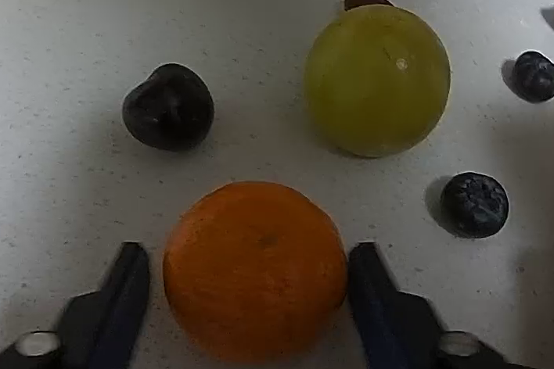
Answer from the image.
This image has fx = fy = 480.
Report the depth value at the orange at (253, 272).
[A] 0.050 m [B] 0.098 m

B

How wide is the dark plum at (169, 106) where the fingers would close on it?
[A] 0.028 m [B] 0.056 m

A

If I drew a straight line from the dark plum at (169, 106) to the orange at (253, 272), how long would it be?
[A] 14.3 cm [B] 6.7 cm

B

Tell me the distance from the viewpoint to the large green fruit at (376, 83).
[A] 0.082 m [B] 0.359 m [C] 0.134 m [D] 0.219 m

C

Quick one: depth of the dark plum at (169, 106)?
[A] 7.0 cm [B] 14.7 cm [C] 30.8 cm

B

